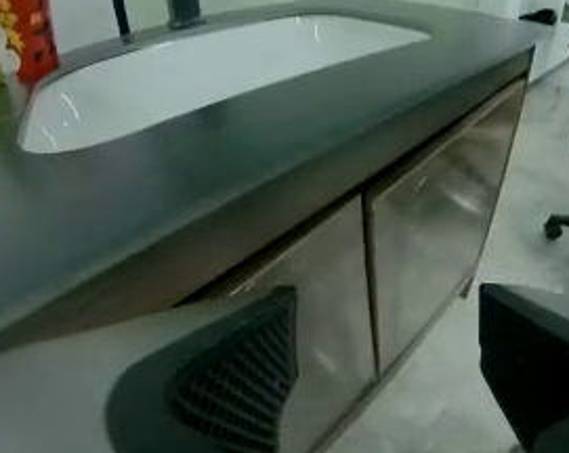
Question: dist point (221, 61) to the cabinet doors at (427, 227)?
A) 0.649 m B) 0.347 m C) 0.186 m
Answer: B

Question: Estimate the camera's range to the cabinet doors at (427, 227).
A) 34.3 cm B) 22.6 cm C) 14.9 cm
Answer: A

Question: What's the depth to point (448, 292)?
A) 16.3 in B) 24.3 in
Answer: B

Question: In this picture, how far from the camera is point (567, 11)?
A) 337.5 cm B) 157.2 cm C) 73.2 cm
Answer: B

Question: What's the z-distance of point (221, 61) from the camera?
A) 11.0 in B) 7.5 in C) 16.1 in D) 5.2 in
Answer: C

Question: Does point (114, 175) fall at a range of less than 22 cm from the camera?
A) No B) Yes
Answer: B

